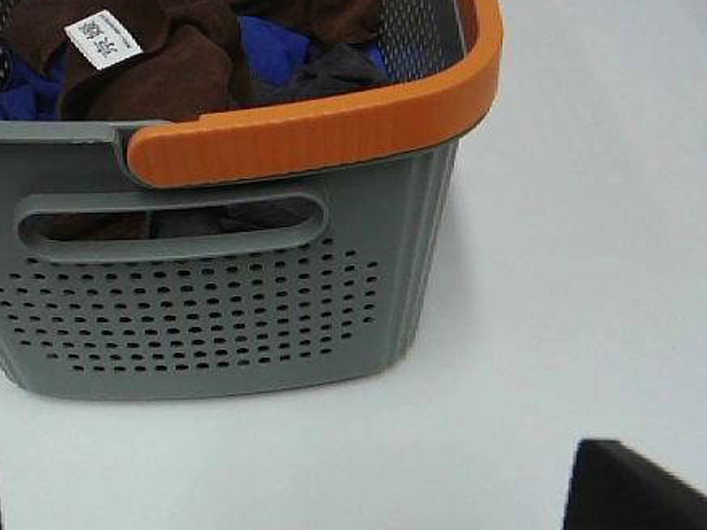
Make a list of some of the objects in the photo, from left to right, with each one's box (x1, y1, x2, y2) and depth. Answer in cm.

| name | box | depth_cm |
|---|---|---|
| brown cloth | [42, 213, 148, 242] | 33.9 |
| dark gray cloth | [150, 197, 317, 238] | 33.1 |
| blue cloth | [238, 16, 311, 87] | 51.1 |
| dark gray cloth | [253, 43, 390, 106] | 49.5 |

